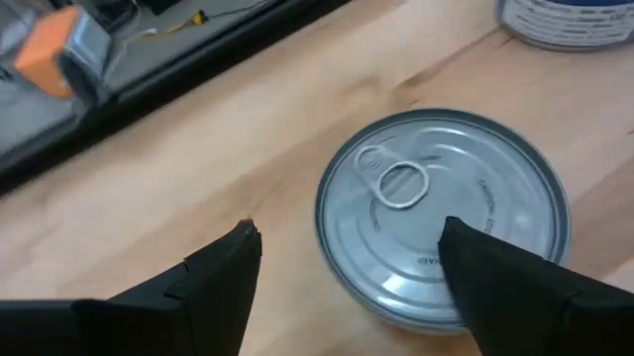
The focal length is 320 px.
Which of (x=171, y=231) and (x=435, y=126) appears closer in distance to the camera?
(x=435, y=126)

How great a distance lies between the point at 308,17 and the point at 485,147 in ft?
0.585

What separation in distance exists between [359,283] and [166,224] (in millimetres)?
127

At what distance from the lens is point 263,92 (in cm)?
21.9

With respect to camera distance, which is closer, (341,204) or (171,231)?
(341,204)

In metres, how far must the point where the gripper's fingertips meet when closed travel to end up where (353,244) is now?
0.010

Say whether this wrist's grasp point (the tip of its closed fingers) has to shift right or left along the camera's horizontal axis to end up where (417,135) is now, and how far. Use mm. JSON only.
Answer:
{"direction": "right", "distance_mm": 30}

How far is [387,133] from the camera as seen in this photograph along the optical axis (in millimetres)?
135

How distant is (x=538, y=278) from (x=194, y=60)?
0.797 ft

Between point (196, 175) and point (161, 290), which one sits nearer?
point (161, 290)

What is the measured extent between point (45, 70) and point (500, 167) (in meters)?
0.325

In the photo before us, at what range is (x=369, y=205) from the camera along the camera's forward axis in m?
0.124

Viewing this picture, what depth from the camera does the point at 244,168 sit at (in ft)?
0.628

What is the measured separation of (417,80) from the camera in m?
0.190

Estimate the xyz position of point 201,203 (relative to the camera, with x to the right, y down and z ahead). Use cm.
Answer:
(-6.9, 1.3, 18.7)

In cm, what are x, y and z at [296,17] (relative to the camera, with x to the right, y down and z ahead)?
(-1.8, -12.3, 24.0)

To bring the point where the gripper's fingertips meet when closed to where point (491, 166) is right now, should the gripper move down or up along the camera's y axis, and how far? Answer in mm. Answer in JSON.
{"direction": "up", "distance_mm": 24}

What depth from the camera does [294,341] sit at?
0.139 m

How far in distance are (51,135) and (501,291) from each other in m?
0.287

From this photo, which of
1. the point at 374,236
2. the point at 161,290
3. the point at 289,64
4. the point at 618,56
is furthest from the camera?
the point at 289,64

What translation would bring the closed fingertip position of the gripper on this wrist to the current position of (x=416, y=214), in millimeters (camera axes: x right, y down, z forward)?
(25, -7, 8)

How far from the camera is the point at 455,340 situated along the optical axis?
12.4cm

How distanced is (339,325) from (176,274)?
0.295ft

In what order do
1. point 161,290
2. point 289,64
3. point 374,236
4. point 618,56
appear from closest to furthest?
point 161,290
point 374,236
point 618,56
point 289,64

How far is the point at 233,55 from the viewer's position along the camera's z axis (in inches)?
9.46

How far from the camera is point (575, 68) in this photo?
0.549ft

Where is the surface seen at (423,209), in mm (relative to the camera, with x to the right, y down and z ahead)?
(38, 10, 117)
